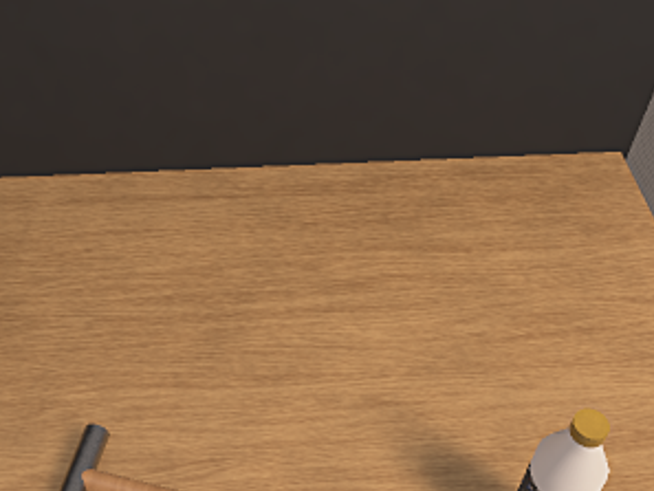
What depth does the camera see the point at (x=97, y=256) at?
roughly 127 centimeters

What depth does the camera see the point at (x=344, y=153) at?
roughly 140 centimeters

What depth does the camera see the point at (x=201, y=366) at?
roughly 118 centimeters

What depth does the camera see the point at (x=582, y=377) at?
roughly 123 centimeters

